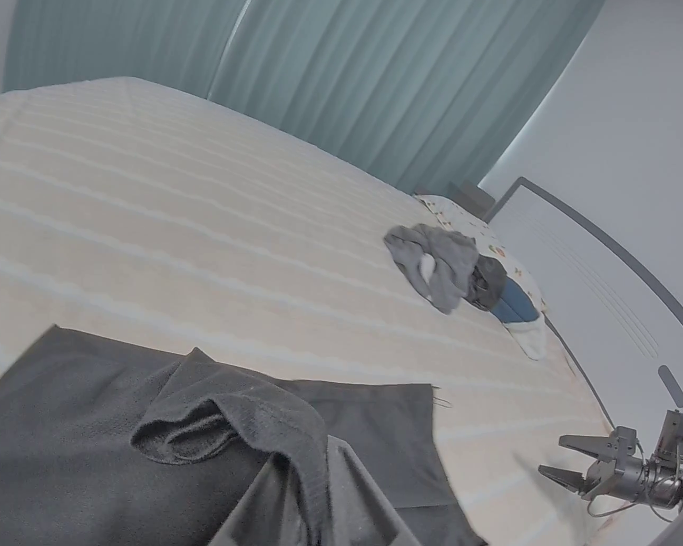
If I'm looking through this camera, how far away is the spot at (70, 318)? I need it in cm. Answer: approx. 15 centimeters
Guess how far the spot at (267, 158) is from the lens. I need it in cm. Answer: approx. 68 centimeters
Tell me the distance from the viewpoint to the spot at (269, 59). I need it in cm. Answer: approx. 119 centimeters
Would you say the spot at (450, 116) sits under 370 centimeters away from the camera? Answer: yes
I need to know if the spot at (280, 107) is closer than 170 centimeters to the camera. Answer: yes
